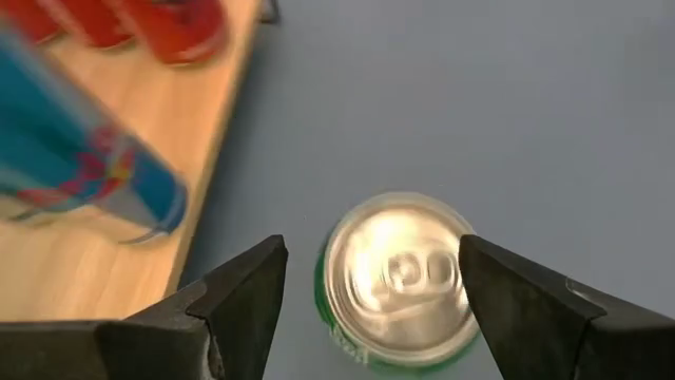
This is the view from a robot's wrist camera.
Which side of the red cans at (170, 26) would you tap to send it away from the middle of the picture, left or right?
right
Stretching a string straight from the camera to each, which of the red cans at (170, 26) or the blue can at (90, 184) needs less string?
the blue can
Suppose the image is cut in two down the middle and only the left piece is saved. Is the blue can at (90, 184) in the saved piece?
yes
Could a small leftward step, from the camera's view, help line the gripper up with the red cans at (170, 26)?
yes
After mirroring the image top-to-bottom, which would appear higher, the red cans at (170, 26) or the blue can at (90, 184)?
the blue can
Compared with the left side of the image, does the right side show more or less of the blue can at (90, 184)?
less
